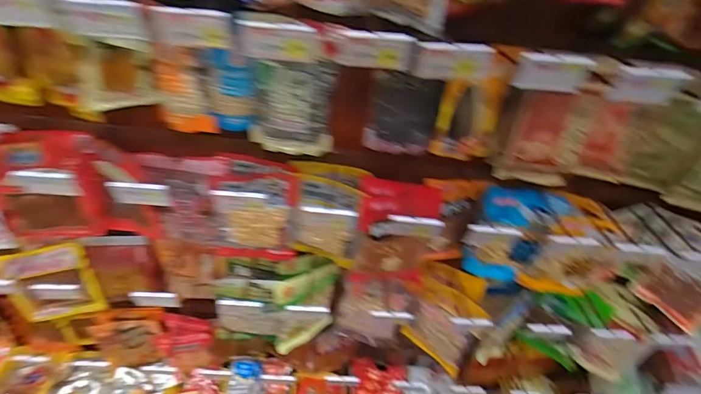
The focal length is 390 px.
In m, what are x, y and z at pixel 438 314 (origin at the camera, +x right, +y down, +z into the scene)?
(0.229, 0.306, 1.019)

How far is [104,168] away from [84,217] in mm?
115

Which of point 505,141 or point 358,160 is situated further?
point 358,160

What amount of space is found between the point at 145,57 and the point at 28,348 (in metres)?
1.153

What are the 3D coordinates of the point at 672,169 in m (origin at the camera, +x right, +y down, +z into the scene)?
(0.633, -0.054, 0.771)

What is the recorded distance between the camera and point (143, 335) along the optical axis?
1138 mm

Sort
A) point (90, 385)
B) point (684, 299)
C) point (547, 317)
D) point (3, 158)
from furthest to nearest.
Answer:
point (90, 385) → point (547, 317) → point (684, 299) → point (3, 158)

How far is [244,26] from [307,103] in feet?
0.836

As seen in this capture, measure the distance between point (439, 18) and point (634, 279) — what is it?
2.703ft

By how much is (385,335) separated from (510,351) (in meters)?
0.381

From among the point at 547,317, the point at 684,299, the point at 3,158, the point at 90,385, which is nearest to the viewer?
the point at 3,158

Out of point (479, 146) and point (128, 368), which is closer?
point (479, 146)

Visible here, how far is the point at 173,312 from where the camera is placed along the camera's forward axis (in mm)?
1157

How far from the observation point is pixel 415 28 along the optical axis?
1.818 feet

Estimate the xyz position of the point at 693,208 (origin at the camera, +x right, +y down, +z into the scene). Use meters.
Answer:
(0.752, 0.025, 0.860)

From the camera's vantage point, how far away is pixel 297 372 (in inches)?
52.22

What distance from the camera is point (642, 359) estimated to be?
100.0 centimetres

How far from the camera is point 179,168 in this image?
29.33 inches

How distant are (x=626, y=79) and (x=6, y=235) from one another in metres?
1.141

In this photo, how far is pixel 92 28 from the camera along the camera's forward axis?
48.2 cm

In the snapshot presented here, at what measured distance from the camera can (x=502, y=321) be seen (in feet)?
3.291

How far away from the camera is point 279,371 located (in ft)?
4.285

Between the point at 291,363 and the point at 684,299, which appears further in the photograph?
the point at 291,363
